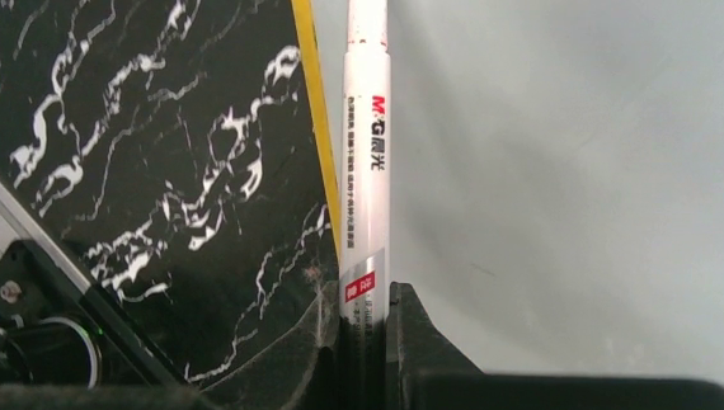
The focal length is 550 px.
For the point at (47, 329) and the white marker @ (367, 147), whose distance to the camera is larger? the point at (47, 329)
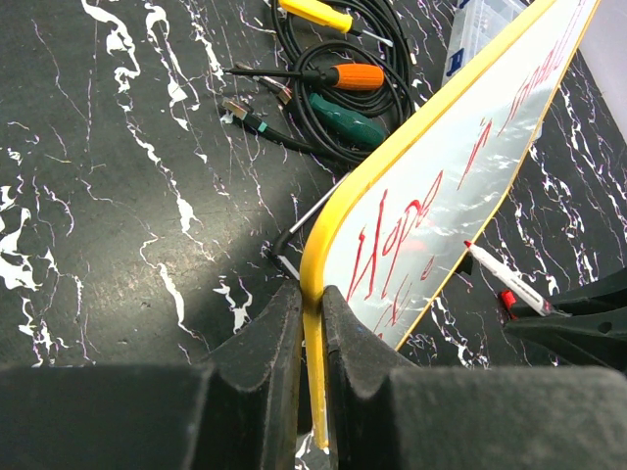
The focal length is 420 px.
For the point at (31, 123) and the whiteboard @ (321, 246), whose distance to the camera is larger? the point at (31, 123)
